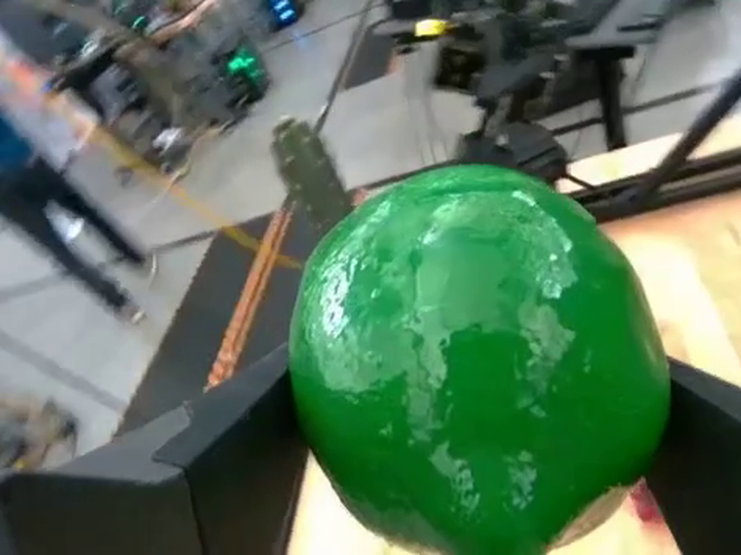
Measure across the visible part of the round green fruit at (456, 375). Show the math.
True span ≈ 5.8 cm
Edge pixels: (312, 448), (638, 285)
Span in pixels = √((638 − 312)² + (448 − 285)²) = 364 px
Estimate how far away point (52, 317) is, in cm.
314.3
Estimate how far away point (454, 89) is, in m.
0.484
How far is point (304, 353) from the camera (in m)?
0.082
